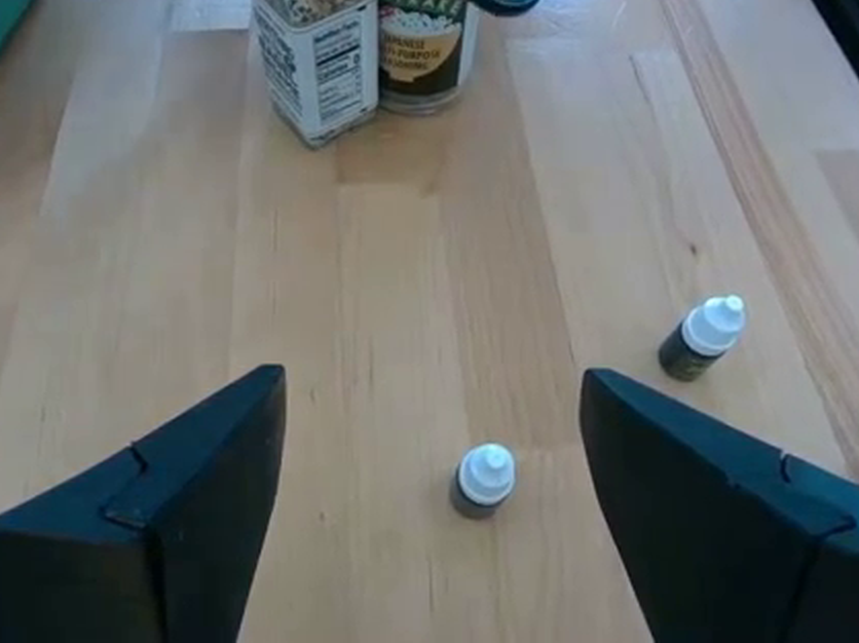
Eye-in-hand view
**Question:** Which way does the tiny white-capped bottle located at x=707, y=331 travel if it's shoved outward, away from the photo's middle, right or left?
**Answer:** right

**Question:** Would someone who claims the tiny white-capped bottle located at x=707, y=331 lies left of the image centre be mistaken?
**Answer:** yes

